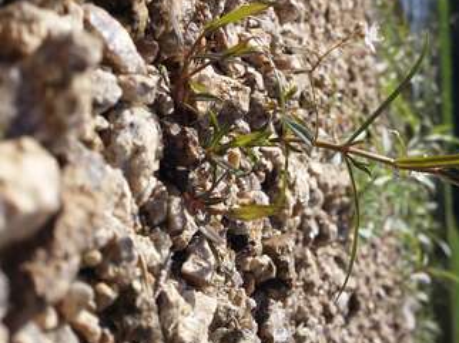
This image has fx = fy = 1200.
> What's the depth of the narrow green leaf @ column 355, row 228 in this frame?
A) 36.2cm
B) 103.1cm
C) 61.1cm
A
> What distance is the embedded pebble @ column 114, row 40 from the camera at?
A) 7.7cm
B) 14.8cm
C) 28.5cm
C
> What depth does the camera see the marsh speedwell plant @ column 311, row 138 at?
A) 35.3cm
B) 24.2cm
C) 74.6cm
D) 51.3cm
A
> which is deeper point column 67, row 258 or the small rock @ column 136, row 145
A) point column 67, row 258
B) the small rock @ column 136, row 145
B
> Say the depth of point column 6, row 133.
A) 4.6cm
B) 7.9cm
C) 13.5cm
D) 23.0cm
D
